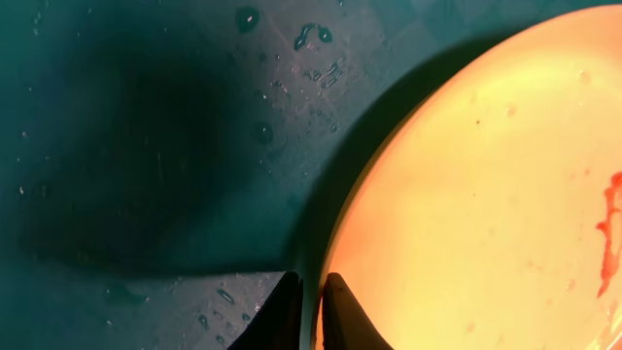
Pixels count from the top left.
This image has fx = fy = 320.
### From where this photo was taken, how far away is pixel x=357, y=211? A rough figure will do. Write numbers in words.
ten centimetres

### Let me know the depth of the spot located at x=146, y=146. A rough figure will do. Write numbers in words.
nine centimetres

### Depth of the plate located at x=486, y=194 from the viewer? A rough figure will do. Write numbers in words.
twelve centimetres

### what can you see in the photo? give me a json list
["pale orange plate with a red smear", "dark teal wet surface", "water droplets", "black gripper fingers"]

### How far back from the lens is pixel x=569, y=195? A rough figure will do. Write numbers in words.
thirteen centimetres

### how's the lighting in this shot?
it's uneven, with bright warm light on the right and dark shadows on the left.

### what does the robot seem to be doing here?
picking up or washing a plate

